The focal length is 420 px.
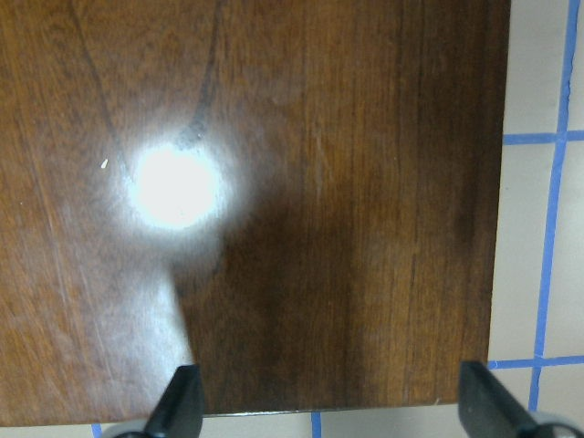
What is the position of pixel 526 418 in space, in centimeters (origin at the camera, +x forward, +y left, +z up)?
(11.0, -6.1, -5.2)

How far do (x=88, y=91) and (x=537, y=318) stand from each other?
0.46 metres

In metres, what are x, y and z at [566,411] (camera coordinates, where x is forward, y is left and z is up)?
(0.472, -0.305, -0.215)

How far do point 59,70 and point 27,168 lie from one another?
45mm

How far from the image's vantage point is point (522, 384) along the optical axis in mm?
462

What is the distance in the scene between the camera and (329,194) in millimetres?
189

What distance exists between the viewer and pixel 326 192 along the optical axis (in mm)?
189

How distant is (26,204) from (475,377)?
19.2 centimetres

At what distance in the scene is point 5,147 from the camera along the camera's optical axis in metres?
0.18

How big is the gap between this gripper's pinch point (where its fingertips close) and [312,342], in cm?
4.8

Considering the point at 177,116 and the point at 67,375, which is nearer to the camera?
the point at 177,116

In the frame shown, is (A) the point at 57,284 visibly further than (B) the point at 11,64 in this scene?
Yes

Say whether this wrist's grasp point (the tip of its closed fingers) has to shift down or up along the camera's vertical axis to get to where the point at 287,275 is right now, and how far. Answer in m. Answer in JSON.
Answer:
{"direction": "up", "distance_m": 0.032}

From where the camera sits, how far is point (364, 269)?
7.81 inches

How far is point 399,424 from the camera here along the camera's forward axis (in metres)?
0.47

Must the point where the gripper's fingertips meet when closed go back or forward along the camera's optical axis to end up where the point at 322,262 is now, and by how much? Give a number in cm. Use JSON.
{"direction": "forward", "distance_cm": 3.7}

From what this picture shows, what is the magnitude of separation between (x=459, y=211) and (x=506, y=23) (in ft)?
0.26

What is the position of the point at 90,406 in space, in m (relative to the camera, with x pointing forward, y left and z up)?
(0.215, 0.104, -0.095)

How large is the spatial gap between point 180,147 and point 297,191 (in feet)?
0.18

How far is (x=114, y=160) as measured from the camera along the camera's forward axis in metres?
0.18

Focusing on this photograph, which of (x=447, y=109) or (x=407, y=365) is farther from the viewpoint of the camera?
(x=407, y=365)

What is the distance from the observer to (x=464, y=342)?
0.687ft

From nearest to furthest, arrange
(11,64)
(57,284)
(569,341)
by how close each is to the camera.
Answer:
1. (11,64)
2. (57,284)
3. (569,341)

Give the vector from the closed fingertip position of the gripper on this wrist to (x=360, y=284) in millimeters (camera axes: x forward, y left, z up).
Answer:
(40, -19, 27)

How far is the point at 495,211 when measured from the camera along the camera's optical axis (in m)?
0.19

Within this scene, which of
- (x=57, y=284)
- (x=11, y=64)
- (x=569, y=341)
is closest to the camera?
(x=11, y=64)

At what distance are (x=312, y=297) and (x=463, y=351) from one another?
8.1 centimetres
